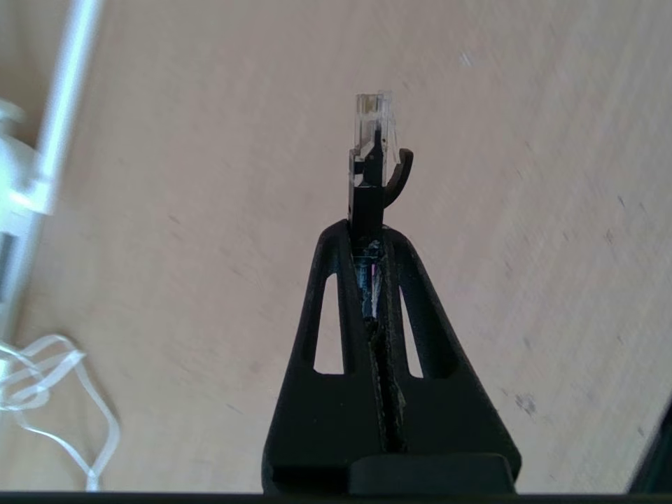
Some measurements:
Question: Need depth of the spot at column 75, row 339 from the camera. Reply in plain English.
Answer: Depth: 36cm.

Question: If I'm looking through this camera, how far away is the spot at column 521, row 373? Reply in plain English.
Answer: It's about 28cm away.

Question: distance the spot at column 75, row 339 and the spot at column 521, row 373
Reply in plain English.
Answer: Approximately 33cm.

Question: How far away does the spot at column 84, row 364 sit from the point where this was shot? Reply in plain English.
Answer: It's 36cm away.

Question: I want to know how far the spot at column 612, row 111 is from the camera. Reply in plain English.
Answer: Depth: 26cm.

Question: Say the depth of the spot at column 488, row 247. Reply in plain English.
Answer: Depth: 28cm.

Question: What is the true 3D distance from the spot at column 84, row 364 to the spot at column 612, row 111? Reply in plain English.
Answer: They're about 41cm apart.

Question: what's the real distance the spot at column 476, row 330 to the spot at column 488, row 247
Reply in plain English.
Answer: Somewhere around 5cm.

